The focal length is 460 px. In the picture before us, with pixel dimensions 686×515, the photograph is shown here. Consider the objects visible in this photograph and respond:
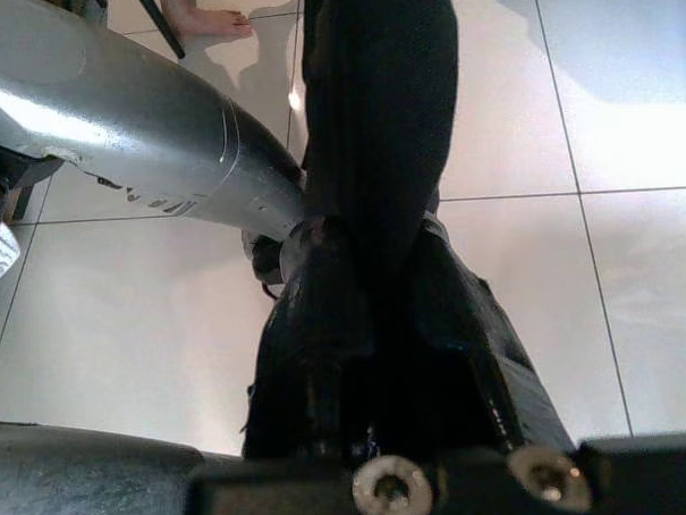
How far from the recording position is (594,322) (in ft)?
2.370

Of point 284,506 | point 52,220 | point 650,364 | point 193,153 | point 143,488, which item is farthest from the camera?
point 52,220

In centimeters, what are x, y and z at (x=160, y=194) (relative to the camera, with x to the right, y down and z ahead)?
(-12.7, -4.4, 31.4)

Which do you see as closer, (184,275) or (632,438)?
(632,438)

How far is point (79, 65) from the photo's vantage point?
0.237m

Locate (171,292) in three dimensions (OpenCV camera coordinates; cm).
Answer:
(-31.7, 6.4, 83.5)

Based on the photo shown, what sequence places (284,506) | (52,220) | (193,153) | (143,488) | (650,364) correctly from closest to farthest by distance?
(284,506)
(143,488)
(193,153)
(650,364)
(52,220)

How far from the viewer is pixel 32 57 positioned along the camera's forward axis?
224mm

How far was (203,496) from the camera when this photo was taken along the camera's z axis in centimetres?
5.7

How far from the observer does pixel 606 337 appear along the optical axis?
2.332 ft

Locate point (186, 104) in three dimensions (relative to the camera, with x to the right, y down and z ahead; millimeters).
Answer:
(-99, -96, 284)

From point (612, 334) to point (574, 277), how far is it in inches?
4.14

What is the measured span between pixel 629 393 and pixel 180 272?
76.7 centimetres

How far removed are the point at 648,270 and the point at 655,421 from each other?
23.5 cm

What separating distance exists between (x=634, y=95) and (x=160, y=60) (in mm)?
916

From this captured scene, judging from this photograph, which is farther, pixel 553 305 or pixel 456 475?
pixel 553 305

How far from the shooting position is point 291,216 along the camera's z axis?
41.0 centimetres

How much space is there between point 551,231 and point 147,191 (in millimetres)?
699

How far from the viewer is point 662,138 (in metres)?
0.823

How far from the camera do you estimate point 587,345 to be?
2.331 feet

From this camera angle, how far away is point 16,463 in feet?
0.590

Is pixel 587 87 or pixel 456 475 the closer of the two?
pixel 456 475

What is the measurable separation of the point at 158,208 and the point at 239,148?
78 mm
